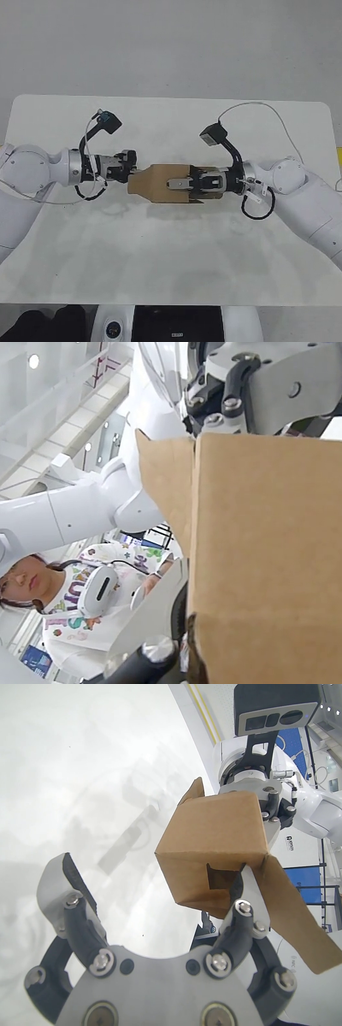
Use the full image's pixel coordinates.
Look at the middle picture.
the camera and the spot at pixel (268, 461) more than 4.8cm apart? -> yes
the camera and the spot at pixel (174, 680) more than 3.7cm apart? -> yes
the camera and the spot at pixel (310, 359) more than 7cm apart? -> yes
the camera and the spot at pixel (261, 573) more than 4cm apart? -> yes
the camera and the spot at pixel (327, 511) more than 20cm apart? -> no
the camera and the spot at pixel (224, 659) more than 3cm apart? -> yes
